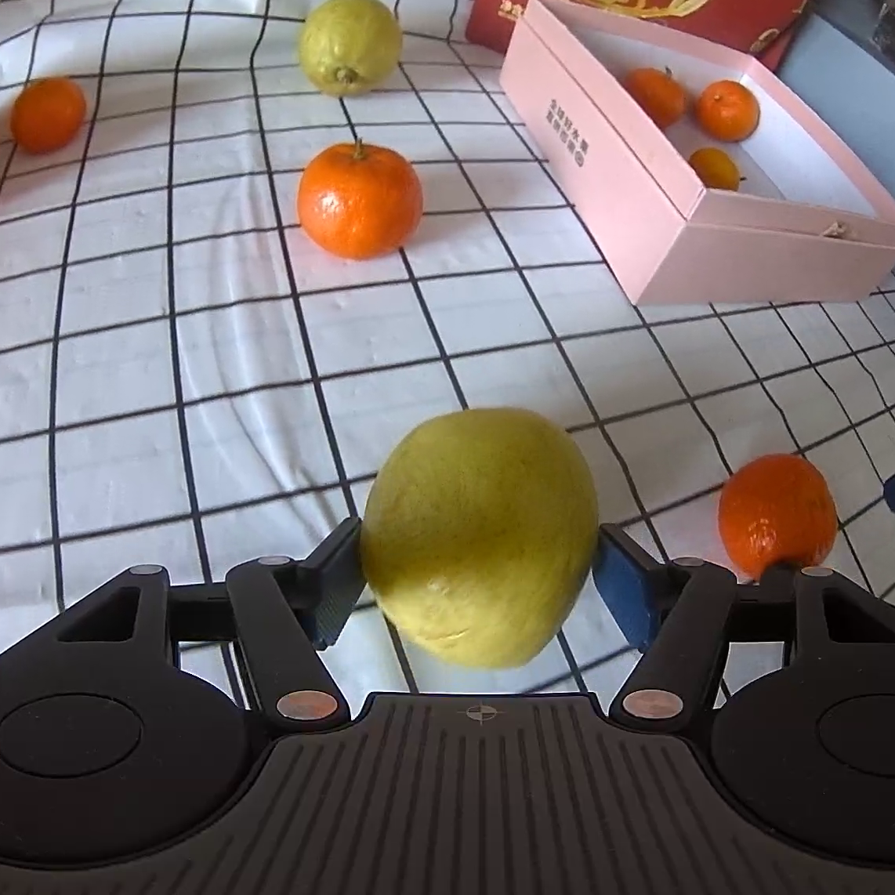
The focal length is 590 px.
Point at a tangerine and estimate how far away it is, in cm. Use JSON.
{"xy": [360, 200], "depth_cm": 20.1}
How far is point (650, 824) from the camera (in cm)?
4.2
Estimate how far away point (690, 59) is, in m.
0.35
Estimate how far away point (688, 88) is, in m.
0.37
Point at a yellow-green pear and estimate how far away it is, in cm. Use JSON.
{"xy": [478, 535], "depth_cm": 11.5}
